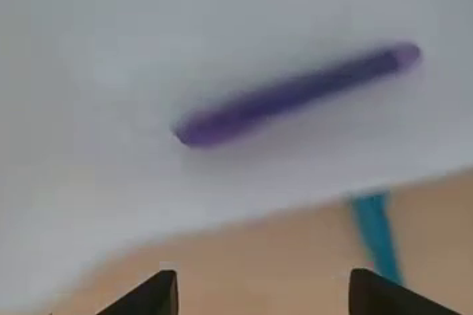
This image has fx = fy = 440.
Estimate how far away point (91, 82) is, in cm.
15.9
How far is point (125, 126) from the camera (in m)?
0.17
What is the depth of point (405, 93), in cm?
16.1
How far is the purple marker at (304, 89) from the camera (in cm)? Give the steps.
Actual span ≈ 9.2 cm
Edges: (179, 139), (416, 45)
Apparent span = sqrt((416 - 179)^2 + (139 - 45)^2) = 255 px
Depth = focal length * actual span / apparent span = 440 * 9.2 / 255 = 15.9 cm
